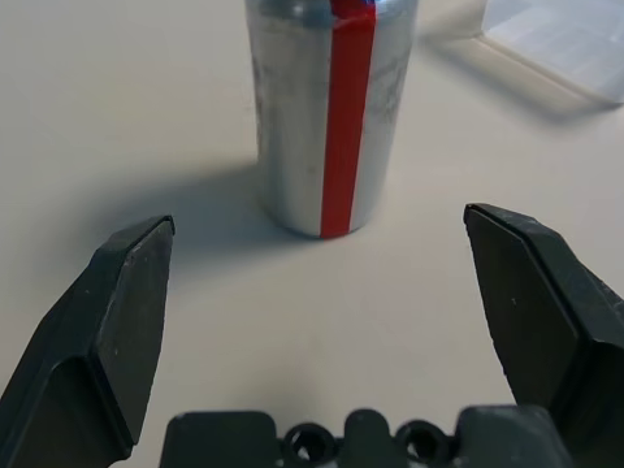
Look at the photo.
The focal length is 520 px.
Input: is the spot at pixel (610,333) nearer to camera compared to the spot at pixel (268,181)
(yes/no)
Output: yes
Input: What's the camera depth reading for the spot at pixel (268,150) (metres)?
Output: 0.185 m
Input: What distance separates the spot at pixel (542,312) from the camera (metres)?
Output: 0.092 m
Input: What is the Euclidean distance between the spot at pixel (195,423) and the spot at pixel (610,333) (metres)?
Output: 0.062 m
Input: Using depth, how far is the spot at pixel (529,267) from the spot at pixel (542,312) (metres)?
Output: 0.009 m
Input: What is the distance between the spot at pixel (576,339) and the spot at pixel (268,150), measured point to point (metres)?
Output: 0.127 m
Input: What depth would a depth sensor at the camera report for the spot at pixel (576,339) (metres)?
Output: 0.082 m
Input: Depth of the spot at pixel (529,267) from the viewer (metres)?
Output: 0.096 m
